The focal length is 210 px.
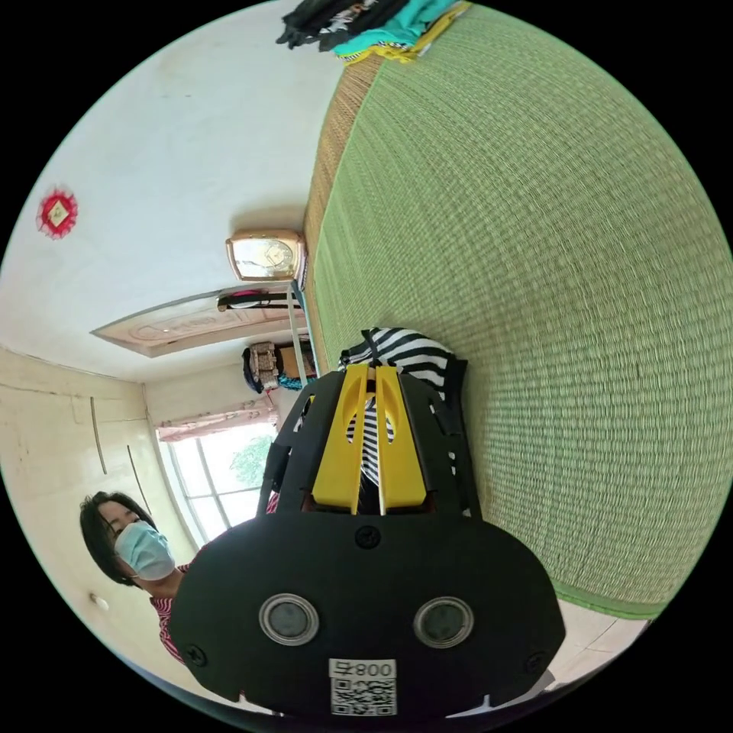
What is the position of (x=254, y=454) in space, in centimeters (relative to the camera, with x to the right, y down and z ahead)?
(-192.4, 138.7, 315.4)

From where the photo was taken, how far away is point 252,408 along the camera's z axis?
9.815 feet

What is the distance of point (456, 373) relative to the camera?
0.687 feet

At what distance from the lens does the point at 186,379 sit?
2.708 m

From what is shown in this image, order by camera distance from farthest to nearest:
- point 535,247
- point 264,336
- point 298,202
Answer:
1. point 264,336
2. point 298,202
3. point 535,247

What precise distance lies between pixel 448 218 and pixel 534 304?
0.131m

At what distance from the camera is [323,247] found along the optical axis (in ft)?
2.058

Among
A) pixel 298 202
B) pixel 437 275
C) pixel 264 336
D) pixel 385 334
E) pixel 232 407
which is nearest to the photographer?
pixel 437 275

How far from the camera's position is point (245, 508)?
3.013 metres

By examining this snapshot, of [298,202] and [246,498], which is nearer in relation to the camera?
[298,202]

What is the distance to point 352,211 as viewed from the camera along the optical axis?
38.5cm

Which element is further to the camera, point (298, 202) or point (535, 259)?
point (298, 202)

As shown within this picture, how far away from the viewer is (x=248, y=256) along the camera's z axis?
0.894 metres

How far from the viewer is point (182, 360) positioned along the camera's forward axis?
7.080 feet

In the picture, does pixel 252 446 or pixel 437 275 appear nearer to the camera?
pixel 437 275

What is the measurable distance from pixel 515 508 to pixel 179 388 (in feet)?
13.346

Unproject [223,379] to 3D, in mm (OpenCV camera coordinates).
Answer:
(-2287, 103, 2911)

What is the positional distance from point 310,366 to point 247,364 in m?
0.805

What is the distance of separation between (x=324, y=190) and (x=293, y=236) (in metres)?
0.389

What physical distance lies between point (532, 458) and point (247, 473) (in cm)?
405.7

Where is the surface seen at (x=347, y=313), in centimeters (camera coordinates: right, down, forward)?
(-5.5, -15.7, 55.0)

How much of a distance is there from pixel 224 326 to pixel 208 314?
1.475 ft

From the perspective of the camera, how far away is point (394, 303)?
0.329 meters
